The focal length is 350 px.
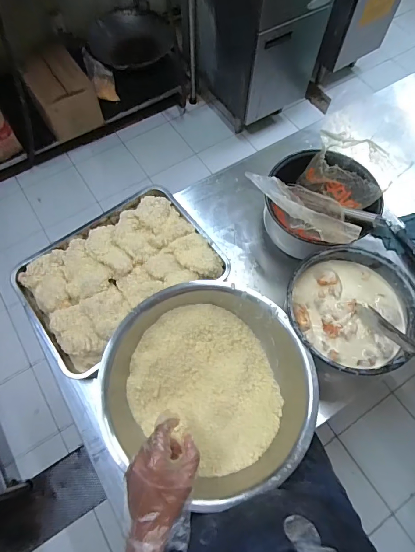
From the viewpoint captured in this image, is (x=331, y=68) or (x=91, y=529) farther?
(x=331, y=68)

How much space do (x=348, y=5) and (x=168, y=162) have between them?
3.642 ft

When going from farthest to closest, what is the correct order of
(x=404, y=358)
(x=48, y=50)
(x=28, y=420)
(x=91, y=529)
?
(x=48, y=50)
(x=28, y=420)
(x=91, y=529)
(x=404, y=358)

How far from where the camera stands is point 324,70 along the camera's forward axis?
75.38 inches

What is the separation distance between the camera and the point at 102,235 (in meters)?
0.728

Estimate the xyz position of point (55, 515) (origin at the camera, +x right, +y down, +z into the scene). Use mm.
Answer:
(-517, 816, 1193)

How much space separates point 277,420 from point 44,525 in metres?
1.061

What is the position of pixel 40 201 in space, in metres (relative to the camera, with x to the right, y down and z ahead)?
(-0.798, -0.357, 1.666)

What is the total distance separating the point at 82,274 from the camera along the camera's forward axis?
27.62 inches

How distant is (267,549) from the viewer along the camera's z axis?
0.380m

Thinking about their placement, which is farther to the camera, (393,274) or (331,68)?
(331,68)

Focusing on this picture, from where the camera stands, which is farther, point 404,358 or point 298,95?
point 298,95

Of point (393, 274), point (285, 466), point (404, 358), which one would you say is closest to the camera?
point (285, 466)

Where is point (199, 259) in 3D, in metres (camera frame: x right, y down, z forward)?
(-0.016, -0.034, 0.701)

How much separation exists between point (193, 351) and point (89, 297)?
0.230 metres

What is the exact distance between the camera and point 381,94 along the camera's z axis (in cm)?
100.6

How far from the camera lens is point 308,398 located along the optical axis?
56.7 cm

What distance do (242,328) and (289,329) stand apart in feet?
0.351

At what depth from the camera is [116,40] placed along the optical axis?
1831 millimetres

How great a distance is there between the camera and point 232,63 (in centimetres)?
159.5

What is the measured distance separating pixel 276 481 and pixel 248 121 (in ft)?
5.247

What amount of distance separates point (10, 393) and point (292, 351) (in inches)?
46.39

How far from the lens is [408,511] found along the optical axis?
1256 millimetres
